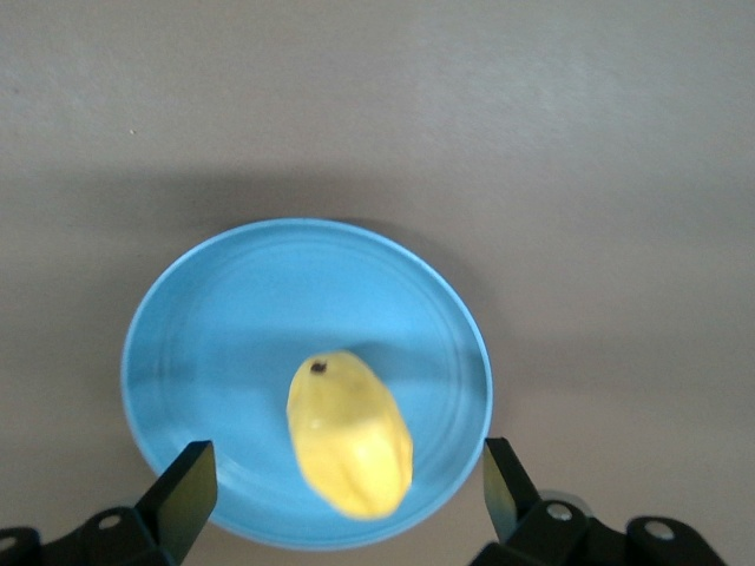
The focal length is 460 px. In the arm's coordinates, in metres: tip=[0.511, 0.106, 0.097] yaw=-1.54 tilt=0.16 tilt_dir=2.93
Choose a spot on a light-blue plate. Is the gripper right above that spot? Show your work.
Light-blue plate: at (201, 353)
Where the gripper would land: (361, 372)
Gap right in the picture ~ -0.092 m
Gap up in the picture ~ -0.003 m
Picture right, in the arm's axes = (cos(yaw), sin(yaw)) = (cos(-1.54), sin(-1.54)) = (0.031, -1.000)
Picture up, in the arm's axes = (-sin(yaw), cos(yaw)) = (1.000, 0.031)
Move = gap right * picture right + gap up * picture up = -0.092 * (0.031, -1.000) + (-0.003) * (1.000, 0.031) = (-0.006, 0.092) m
Goal = tip + move = (0.511, 0.106) + (-0.006, 0.092) = (0.505, 0.198) m
Distance to move = sqrt((-0.006)**2 + 0.092**2) = 0.092 m
Lined up (within 0.02 m)? 0.092 >= 0.02, so no
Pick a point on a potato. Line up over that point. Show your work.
Potato: at (349, 432)
Where the gripper would land: (361, 372)
Gap right in the picture ~ -0.005 m
Gap up in the picture ~ -0.021 m
Picture right, in the arm's axes = (cos(yaw), sin(yaw)) = (cos(-1.54), sin(-1.54)) = (0.031, -1.000)
Picture up, in the arm's axes = (-sin(yaw), cos(yaw)) = (1.000, 0.031)
Move = gap right * picture right + gap up * picture up = -0.005 * (0.031, -1.000) + (-0.021) * (1.000, 0.031) = (-0.021, 0.004) m
Goal = tip + move = (0.511, 0.106) + (-0.021, 0.004) = (0.490, 0.110) m
Distance to move = sqrt((-0.021)**2 + 0.004**2) = 0.021 m
Already lined up (within 0.02 m)? 0.021 >= 0.02, so no
